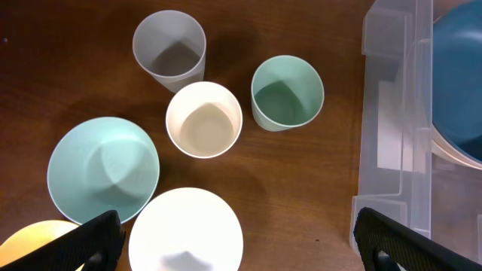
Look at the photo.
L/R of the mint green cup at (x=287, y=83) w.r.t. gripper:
Right.
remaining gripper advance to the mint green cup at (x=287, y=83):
23.6cm.
